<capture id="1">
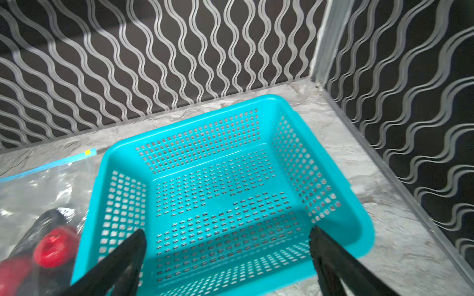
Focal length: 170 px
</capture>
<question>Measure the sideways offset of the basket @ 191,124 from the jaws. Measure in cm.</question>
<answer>6.6 centimetres left</answer>
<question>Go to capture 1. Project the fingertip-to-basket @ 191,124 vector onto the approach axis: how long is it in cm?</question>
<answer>23.6 centimetres</answer>
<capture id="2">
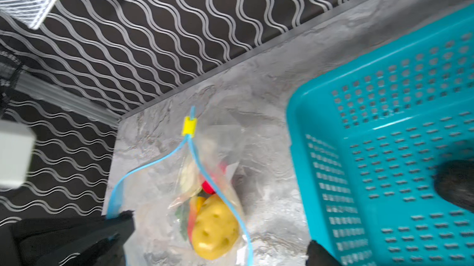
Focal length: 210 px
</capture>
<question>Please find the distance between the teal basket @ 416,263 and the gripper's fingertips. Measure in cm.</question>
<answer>25.2 centimetres</answer>
